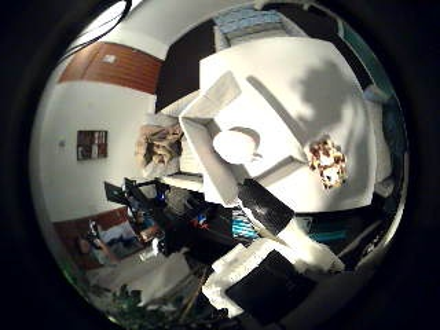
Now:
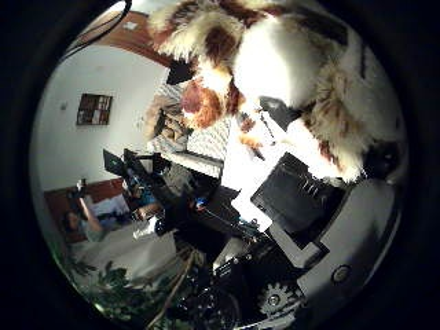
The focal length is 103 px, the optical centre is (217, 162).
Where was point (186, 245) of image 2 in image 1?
[197, 263]
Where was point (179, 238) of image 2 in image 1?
[189, 257]
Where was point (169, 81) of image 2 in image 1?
[157, 108]
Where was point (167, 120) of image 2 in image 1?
[154, 147]
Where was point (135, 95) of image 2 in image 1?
[128, 126]
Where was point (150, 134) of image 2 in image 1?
[141, 162]
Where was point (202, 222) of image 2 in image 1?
[209, 238]
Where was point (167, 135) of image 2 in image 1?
[157, 160]
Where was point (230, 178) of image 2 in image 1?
[211, 192]
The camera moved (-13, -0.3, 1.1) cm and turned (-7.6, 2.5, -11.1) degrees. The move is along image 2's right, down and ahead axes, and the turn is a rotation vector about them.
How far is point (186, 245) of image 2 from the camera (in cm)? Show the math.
In image 1: (197, 263)
Lens distortion: too large to triangulate
Depth ~ 108.9 cm
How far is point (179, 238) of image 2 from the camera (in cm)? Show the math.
In image 1: (189, 257)
Lens distortion: too large to triangulate
Depth ~ 113.0 cm
